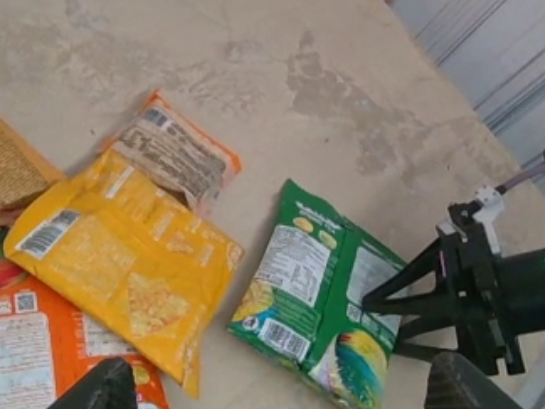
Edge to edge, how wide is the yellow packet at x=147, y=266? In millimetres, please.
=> ~132 millimetres
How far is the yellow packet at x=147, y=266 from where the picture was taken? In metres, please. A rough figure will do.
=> ~0.42 metres
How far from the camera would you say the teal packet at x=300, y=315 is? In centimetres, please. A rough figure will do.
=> ~47 centimetres
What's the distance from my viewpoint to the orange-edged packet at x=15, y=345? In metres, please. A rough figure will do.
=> ~0.36 metres
